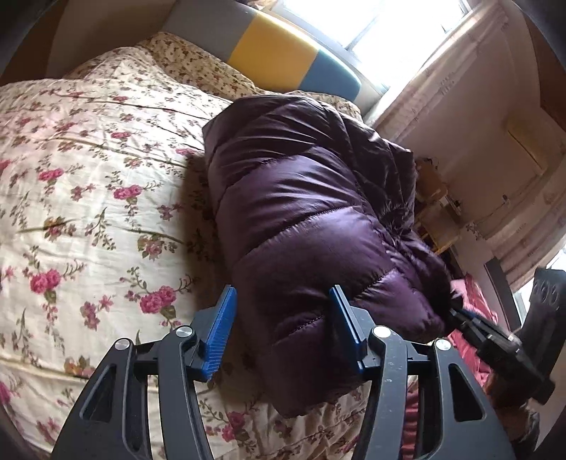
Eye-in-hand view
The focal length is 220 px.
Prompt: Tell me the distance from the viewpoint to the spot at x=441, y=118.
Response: about 1.463 m

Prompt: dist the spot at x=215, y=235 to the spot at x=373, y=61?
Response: about 1.695 m

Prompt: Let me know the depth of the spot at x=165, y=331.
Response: about 0.134 m

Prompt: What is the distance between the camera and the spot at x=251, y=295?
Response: about 0.131 m

